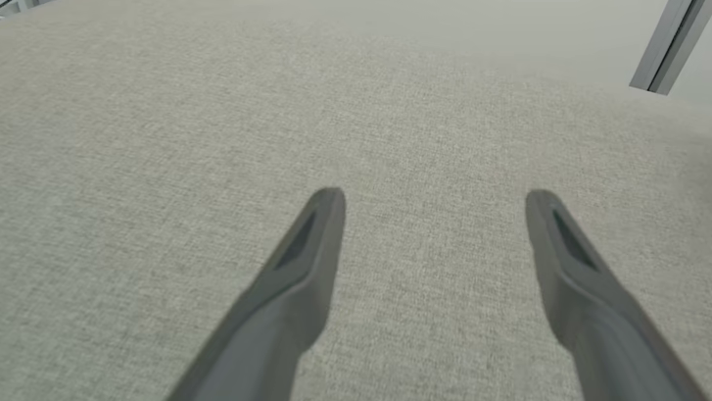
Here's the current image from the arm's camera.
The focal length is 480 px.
Tell me the distance from the viewpoint to the spot at pixel (167, 133). [mm]

That's 269 millimetres.

Depth to the spot at pixel (80, 179), please. [mm]

Around 241 millimetres.

does the camera sit more than 100 millimetres from the spot at pixel (147, 131)
Write 1 for yes and 0 for no.

1

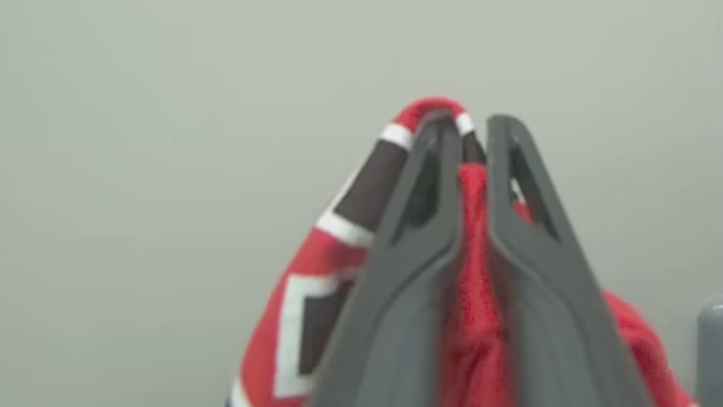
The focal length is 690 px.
Tell me the distance from the viewpoint to the spot at pixel (82, 340). [mm]

That's 650 millimetres.

Depth to the spot at pixel (647, 59), please. [mm]

Around 486 millimetres.

does the camera sit more than 720 millimetres from the spot at pixel (293, 151)
Write 1 for yes and 0 for no.

0

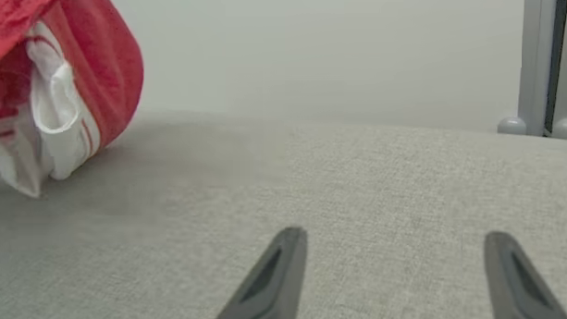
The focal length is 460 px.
Tell me the distance from the viewpoint to the spot at pixel (90, 209). [mm]

That's 314 millimetres.

Depth to the spot at pixel (543, 6), please. [mm]

Around 484 millimetres.

does the camera sit more than 700 millimetres from the spot at pixel (193, 151)
Write 1 for yes and 0 for no.

0

